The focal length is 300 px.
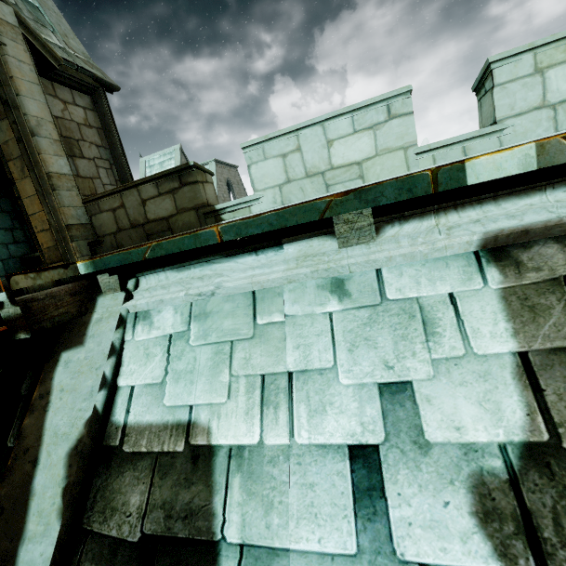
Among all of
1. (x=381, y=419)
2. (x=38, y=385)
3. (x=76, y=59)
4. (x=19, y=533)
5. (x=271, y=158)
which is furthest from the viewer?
(x=76, y=59)

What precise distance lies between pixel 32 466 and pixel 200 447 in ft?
3.79

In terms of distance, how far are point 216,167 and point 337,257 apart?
1342 inches

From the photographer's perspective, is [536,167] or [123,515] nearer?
[536,167]

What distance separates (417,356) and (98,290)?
7.87 ft

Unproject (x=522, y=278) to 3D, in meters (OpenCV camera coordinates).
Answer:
(1.14, -0.02, 1.42)

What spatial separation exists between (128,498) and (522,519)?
1.86 m

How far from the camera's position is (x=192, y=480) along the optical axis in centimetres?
157

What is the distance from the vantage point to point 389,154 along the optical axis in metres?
4.26

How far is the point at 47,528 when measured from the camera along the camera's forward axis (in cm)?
163

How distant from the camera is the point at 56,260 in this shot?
19.0ft

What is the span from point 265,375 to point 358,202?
113cm

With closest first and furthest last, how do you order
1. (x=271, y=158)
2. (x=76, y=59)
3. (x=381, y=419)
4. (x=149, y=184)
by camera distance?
(x=381, y=419)
(x=271, y=158)
(x=149, y=184)
(x=76, y=59)

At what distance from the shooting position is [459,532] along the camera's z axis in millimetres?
1126

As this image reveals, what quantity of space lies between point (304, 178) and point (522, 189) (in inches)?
133

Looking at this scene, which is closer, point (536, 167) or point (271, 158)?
point (536, 167)

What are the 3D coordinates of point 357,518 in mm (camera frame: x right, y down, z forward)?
(318, 1006, 1259)

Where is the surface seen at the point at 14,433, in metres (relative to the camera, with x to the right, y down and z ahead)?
(-1.97, 1.10, 2.17)

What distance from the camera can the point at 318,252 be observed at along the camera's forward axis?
1.89 meters

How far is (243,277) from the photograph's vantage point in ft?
6.58

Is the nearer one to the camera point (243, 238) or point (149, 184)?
point (243, 238)

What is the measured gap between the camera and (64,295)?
87.0 inches

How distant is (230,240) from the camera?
1.99 meters
